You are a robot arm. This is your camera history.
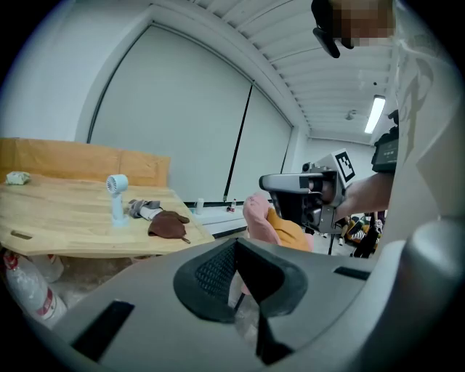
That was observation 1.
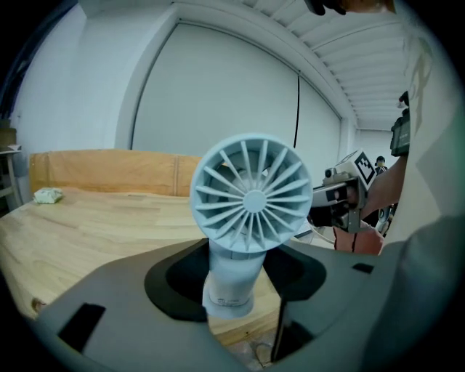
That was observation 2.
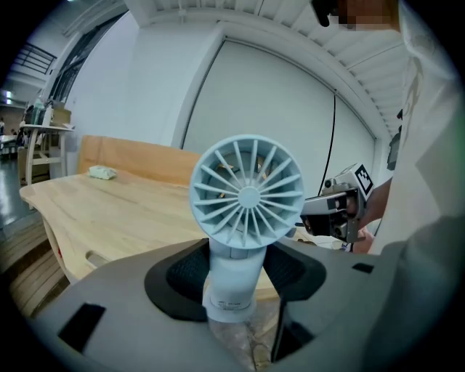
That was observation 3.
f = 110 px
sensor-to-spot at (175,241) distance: 0.27 m
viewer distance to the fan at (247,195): 0.07 m
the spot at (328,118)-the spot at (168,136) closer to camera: the spot at (168,136)
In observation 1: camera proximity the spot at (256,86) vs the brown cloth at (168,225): the brown cloth at (168,225)
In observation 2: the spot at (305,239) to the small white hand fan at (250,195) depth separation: 1.49 m
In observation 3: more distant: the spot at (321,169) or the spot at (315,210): the spot at (321,169)
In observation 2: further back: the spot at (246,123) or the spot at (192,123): the spot at (246,123)
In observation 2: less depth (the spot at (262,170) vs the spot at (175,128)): the spot at (262,170)
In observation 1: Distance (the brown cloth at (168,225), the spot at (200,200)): 0.98 m
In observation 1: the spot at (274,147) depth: 2.30 m
